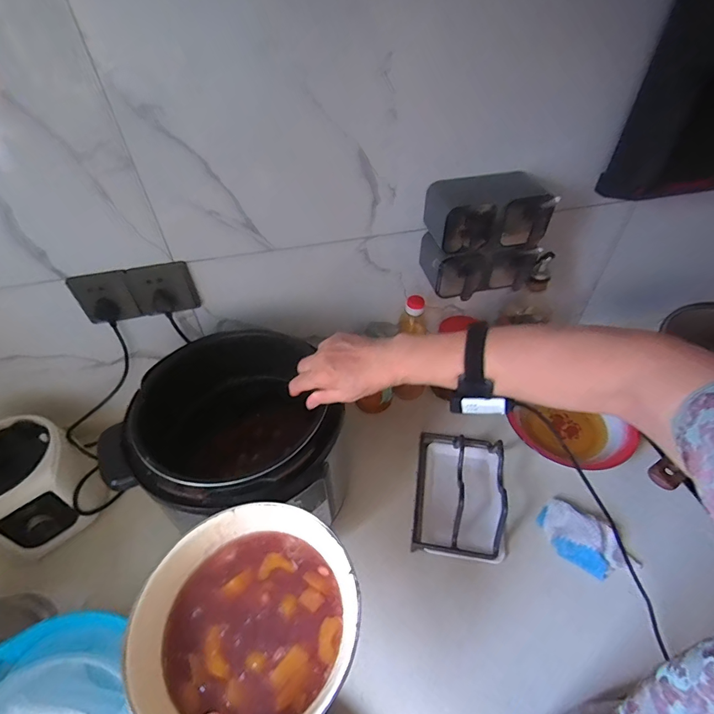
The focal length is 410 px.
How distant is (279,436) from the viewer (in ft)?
2.333

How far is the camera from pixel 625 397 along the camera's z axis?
1.137ft

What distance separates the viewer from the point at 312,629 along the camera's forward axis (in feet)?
1.288

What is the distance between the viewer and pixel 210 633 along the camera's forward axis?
39.2cm

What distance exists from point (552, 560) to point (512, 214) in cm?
54.2

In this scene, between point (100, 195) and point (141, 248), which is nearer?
point (100, 195)

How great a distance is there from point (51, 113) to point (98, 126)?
1.82 inches

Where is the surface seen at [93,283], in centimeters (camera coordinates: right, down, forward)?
(-39.6, -11.0, 61.7)

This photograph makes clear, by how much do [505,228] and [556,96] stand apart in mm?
178

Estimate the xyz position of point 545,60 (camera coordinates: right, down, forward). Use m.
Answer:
(0.233, -0.366, 0.506)

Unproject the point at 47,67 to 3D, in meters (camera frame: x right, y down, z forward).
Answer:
(-0.333, -0.312, 0.442)

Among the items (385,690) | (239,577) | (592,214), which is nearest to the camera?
(239,577)

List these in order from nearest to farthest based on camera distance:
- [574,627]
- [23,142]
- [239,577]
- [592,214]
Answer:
[239,577] → [23,142] → [574,627] → [592,214]

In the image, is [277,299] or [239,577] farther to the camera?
[277,299]

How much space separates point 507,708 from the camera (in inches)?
20.93

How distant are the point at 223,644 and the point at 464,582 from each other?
393 millimetres

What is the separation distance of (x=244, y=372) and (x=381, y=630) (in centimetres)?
43.1

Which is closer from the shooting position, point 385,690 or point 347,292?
point 385,690

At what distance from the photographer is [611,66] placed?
1.525ft

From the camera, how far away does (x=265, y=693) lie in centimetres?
35.6

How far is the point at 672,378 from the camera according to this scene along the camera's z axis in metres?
0.322

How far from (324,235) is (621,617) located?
0.733 metres

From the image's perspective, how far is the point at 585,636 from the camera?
58.7cm
